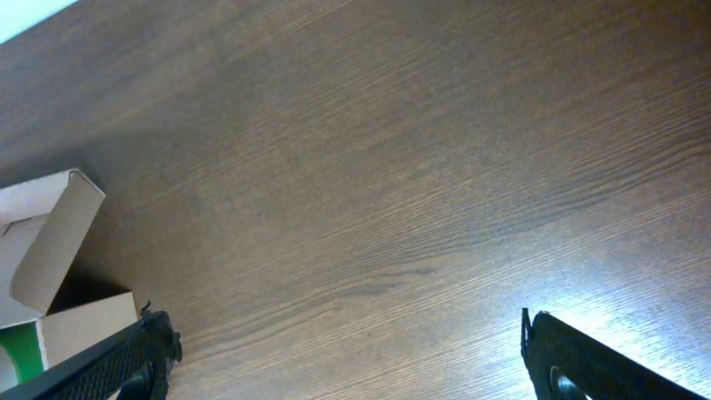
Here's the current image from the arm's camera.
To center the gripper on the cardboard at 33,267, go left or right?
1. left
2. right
1
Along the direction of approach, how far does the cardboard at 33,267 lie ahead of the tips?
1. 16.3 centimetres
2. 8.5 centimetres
1
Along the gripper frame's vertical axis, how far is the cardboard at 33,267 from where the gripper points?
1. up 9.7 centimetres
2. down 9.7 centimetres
2
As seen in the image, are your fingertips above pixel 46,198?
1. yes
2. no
2
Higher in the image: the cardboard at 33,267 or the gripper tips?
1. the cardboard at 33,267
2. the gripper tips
1
